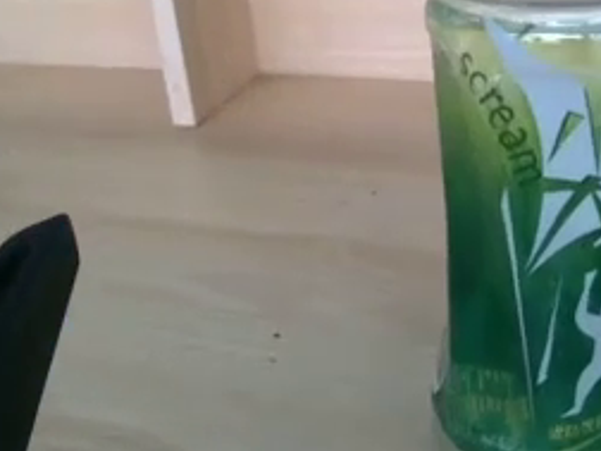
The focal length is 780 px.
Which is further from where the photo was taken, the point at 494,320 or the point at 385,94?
the point at 385,94

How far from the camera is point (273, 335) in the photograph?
33.7 cm

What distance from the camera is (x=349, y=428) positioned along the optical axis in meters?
0.285

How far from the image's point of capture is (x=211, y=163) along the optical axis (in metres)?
0.487

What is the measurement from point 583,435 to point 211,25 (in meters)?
0.415

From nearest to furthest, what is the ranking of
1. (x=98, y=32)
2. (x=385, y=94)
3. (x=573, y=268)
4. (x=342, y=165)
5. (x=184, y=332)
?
(x=573, y=268)
(x=184, y=332)
(x=342, y=165)
(x=385, y=94)
(x=98, y=32)

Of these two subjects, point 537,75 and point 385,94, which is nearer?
point 537,75

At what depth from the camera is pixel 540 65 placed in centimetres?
15.9

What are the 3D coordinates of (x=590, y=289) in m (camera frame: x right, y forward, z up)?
(0.073, 0.195, -0.016)

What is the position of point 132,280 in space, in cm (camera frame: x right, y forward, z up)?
(-8.3, 38.9, -2.8)

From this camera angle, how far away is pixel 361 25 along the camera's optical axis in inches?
21.67

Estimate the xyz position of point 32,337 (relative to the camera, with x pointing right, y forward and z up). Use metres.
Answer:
(-0.036, 0.104, -0.015)

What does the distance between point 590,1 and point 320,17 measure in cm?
42.5

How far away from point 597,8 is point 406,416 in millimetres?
178

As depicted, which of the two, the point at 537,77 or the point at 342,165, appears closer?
the point at 537,77

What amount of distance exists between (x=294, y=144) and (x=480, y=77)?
1.071ft

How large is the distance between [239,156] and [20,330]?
0.394 meters

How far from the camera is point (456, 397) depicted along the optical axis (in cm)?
23.8

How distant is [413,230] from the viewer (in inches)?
15.46

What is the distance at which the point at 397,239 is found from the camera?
0.386 m

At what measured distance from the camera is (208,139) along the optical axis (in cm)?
51.9

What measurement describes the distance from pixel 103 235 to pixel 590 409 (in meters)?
0.290

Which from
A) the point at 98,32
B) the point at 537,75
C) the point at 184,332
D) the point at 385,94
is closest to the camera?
the point at 537,75
